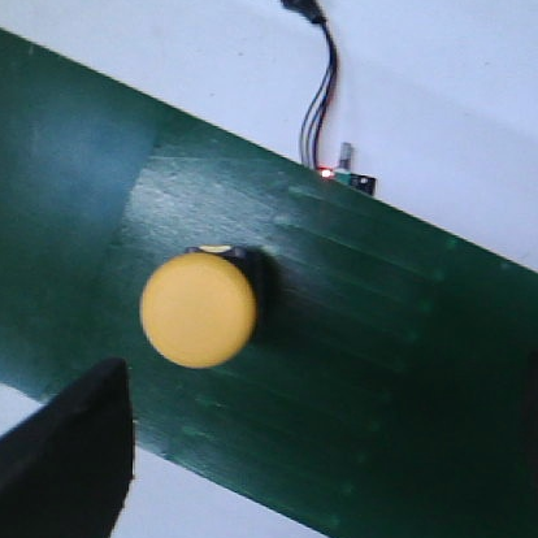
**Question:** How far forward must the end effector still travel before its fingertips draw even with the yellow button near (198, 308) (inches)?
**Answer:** 2.8

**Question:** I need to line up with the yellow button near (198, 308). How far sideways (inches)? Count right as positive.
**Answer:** -1.6

